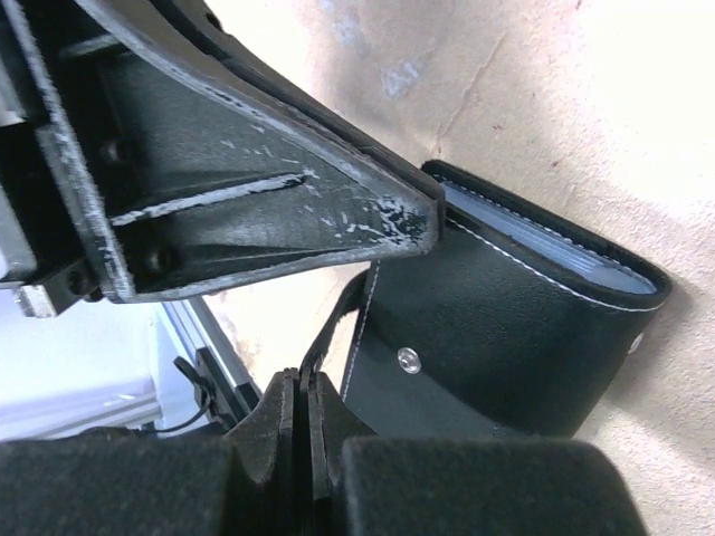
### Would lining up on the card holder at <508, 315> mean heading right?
yes

